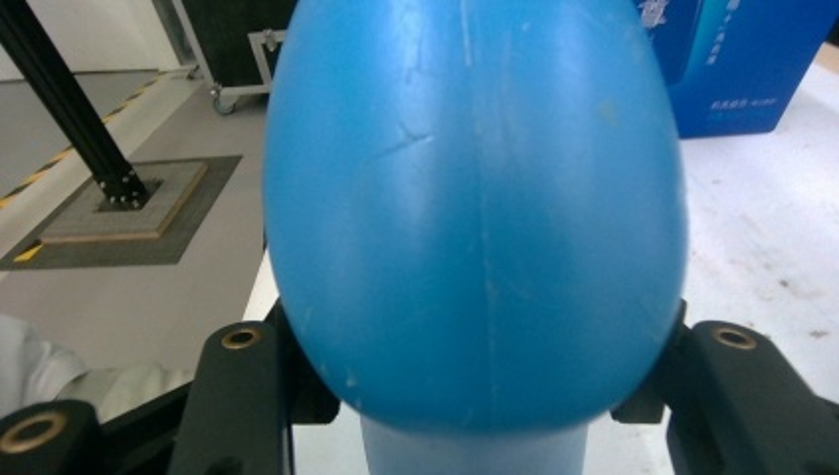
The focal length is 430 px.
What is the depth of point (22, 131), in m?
1.982
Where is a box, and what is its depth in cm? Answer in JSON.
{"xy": [735, 46], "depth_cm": 28.9}
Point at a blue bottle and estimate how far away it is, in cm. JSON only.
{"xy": [475, 224], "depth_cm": 5.2}
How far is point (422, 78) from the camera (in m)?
0.052
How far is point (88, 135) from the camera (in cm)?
127.5
